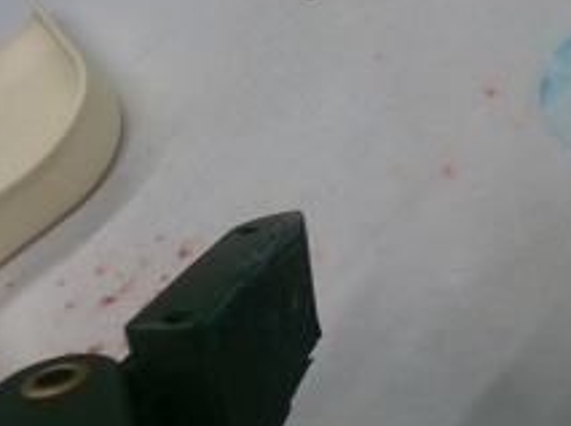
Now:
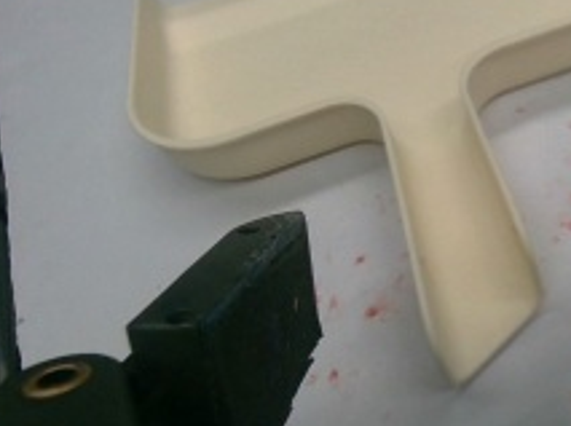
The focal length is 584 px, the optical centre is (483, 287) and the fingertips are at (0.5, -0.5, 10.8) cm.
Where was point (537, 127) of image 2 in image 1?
[28, 296]
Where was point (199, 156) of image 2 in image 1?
out of view
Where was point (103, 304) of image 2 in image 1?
out of view
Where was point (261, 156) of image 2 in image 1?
out of view
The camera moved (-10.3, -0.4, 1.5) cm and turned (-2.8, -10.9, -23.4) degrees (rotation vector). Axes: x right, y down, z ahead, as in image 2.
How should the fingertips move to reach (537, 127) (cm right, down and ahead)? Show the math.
In image 1: (28, 296)
Lens distortion: small
Without the rotation = (28, 296) rotated by (2.8, 10.9, 23.4) degrees = (215, 127)
Shift in x = 215 − 537 = -322 px
Pixels from centre = 215 − 483 = -268 px
Depth = (focal length × move right − pixels from centre × move ahead) / shift = (584 × (-10.3) − (-268) × 1.5) / (-322) = (-6015.2 − (-402)) / (-322) = -5613.2 / (-322) = 17.4 cm
Right of the camera = (x − centre x) × depth / focal length = (537 − 483) × 17.4 / 584 = 1.6 cm
Down from the camera = (y − centre y) × depth / focal length = (127 − 287) × 17.4 / 584 = -4.8 cm
Offset = (right, down, depth) − fingertips = (1.6, -4.8, 17.4) − (0.5, -0.5, 10.8) = (1.1, -4.3, 6.6) cm
If I closed now, would that point be between the fingertips? no
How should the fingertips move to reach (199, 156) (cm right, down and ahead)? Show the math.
In image 1: out of view, so can't triangulate
Estimated depth ≈ 17.0 cm
Right of the camera = (x − centre x) × depth / focal length = (199 − 483) × 17.0 / 584 = -8.3 cm
Down from the camera = (y − centre y) × depth / focal length = (156 − 287) × 17.0 / 584 = -3.8 cm
Offset = (right, down, depth) − fingertips = (-8.3, -3.8, 17.0) − (0.5, -0.5, 10.8) = (-8.8, -3.3, 6.2) cm
If I closed now, would that point be between the fingertips? no
